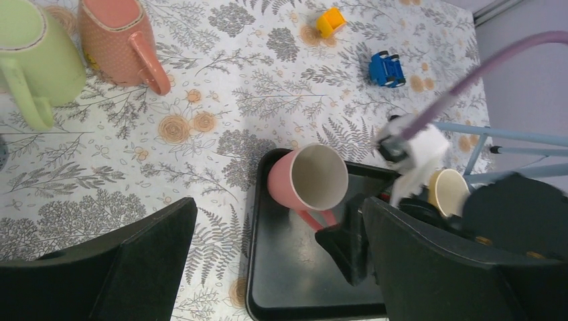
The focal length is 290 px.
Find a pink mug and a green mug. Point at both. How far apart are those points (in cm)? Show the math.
Pink mug: pixel (115, 28), depth ≈ 27.5 cm
Green mug: pixel (42, 69), depth ≈ 26.6 cm
Gap in the image plane ≈ 7.6 cm
Depth gap = 27.5 − 26.6 = 0.9 cm
Straight-line distance = √(gap in the image plane² + depth gap²) = √(7.6² + 0.9²) = 7.7 cm
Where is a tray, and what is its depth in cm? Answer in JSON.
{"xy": [299, 287], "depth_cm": 42.3}
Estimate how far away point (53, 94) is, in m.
0.306
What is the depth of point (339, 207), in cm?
47.5
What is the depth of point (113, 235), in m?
0.092
